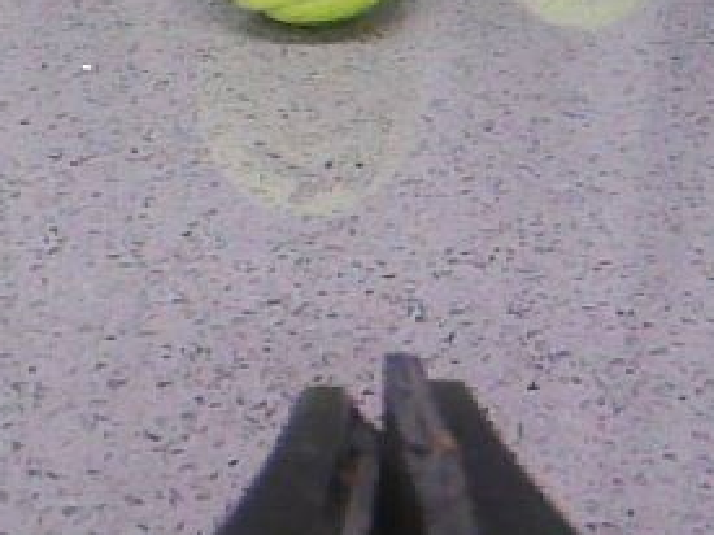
Based on this photo, what's the distance between the surface at <611, 164> and the surface at <107, 222>? (Unit: cm) 11.9 centimetres.
What's the camera's distance to the surface at <183, 118>? (Unit: cm) 32.2 centimetres.
how far is it the surface at <221, 263> to the surface at <320, 235>
(Unit: cm) 2.3 centimetres.
What is the Euclidean distance between the surface at <697, 120> and the surface at <183, 118>? (Unit: cm) 13.1 centimetres.
How far is the surface at <320, 235> from where the picture was taken? (Unit: cm) 27.5 centimetres.
Depth check: is the surface at <27, 35> in front of the surface at <611, 164> from the camera's point of view? True or false? False.
Distance of the surface at <107, 222> from camera < 40 centimetres? True or false? True.
which is nearer, the surface at <221, 263> or the surface at <697, 120> The surface at <221, 263>.
